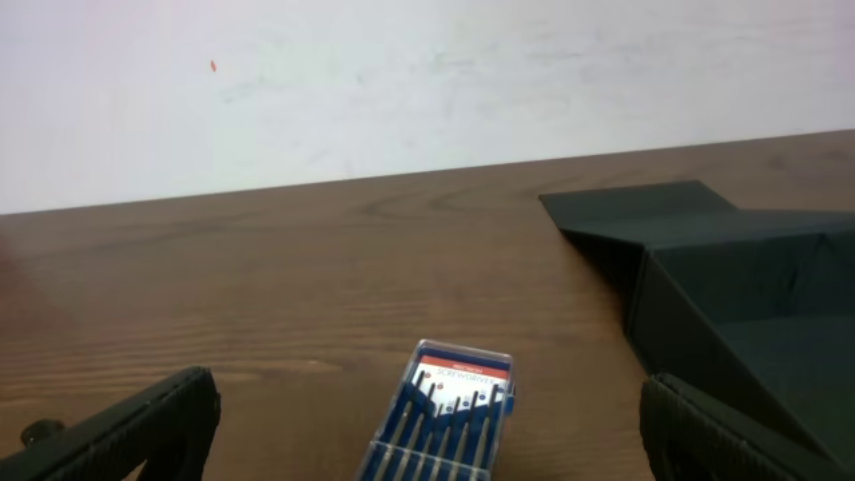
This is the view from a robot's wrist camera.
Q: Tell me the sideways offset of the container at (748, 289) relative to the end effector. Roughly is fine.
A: Right 23 centimetres.
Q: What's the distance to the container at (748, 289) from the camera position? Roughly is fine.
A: Approximately 31 centimetres.
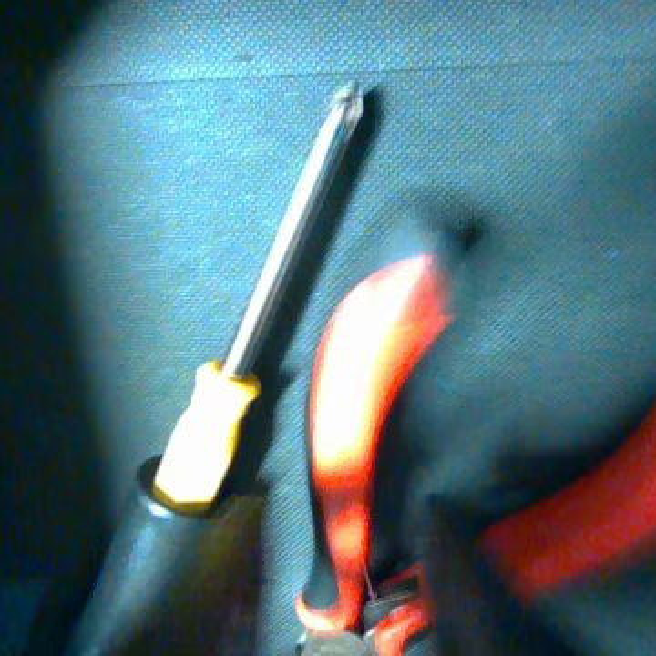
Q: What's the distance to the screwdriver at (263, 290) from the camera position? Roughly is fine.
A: Approximately 10 centimetres.
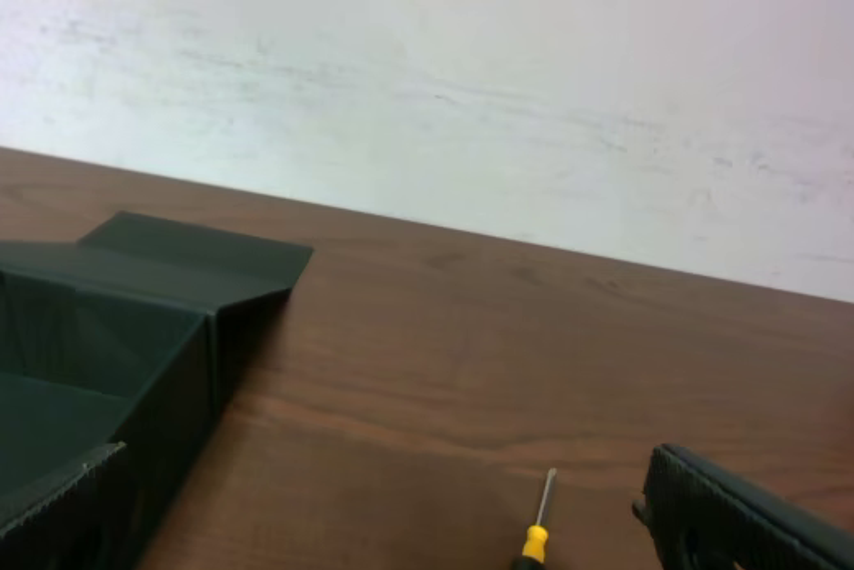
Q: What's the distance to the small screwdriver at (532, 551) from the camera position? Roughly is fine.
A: Approximately 27 centimetres.
